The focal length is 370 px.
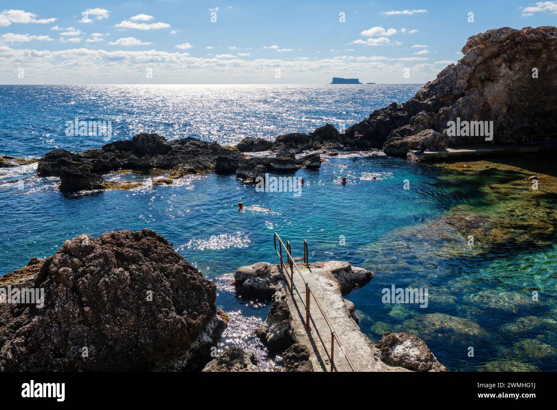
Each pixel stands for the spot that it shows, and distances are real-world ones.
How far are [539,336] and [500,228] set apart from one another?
44.4 ft

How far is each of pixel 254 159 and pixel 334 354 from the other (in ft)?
126

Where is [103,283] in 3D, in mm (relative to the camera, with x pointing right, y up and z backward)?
(-6215, -2777, -13000)

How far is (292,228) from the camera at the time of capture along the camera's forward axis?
3006cm

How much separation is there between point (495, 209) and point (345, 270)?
19.6 m

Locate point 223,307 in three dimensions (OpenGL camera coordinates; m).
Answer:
(-2.86, -5.34, -19.05)

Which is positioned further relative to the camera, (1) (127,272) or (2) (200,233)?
(2) (200,233)

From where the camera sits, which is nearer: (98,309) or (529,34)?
(98,309)

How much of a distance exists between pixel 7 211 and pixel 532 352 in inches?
1619

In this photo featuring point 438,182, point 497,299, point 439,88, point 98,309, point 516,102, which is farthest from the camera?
point 439,88

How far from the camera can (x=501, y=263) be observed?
23.1 meters

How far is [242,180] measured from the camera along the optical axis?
153 feet

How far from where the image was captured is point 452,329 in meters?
17.0

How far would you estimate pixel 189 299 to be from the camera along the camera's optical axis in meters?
15.5

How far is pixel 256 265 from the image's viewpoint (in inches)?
837

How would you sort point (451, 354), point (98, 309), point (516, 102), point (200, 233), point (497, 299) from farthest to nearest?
point (516, 102)
point (200, 233)
point (497, 299)
point (451, 354)
point (98, 309)

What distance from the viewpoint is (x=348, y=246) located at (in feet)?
86.7

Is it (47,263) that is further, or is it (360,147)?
(360,147)

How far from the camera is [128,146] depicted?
189 feet

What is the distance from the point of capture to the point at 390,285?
21.1 m

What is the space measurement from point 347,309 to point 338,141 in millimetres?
56293

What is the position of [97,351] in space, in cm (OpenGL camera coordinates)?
(-602, -486, -1220)

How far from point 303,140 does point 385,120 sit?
17.5 m
